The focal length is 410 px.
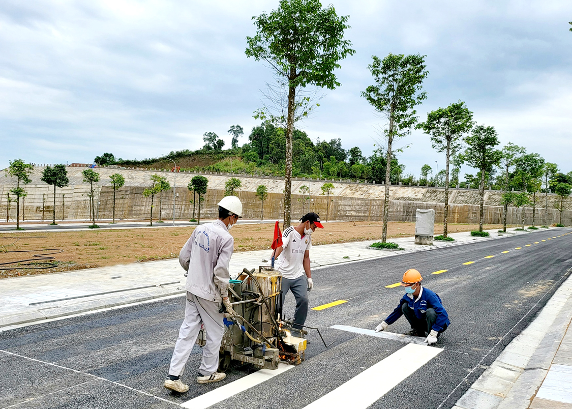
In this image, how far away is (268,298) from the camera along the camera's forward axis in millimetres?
4780

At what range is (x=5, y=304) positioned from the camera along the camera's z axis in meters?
7.57

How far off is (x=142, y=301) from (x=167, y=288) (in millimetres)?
1119

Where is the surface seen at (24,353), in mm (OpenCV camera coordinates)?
(-3366, 1924, 5240)

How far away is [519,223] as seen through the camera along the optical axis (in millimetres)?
64196

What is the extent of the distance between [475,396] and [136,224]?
138 feet

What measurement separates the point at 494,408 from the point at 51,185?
72.6m

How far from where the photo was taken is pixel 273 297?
493 cm

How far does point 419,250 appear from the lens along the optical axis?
21.4 meters

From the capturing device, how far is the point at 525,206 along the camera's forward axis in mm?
66470

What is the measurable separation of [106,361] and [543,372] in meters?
5.22

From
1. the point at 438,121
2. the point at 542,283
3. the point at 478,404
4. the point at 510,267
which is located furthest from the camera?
the point at 438,121

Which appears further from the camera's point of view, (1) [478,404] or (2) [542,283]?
(2) [542,283]

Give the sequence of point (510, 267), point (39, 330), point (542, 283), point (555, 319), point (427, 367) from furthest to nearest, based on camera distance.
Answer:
point (510, 267) → point (542, 283) → point (555, 319) → point (39, 330) → point (427, 367)

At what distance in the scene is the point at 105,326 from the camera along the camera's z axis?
6.57 metres

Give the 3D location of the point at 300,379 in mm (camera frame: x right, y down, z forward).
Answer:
(166, 1971, 4567)

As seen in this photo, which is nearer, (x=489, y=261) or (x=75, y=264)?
(x=75, y=264)

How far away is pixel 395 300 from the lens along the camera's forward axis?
8889 mm

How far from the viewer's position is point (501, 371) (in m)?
5.06

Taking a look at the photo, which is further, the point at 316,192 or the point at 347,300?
the point at 316,192

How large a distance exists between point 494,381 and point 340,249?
15657mm

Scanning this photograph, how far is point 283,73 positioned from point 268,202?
50488 millimetres

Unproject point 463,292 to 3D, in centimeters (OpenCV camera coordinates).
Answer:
(441, 218, 1004)
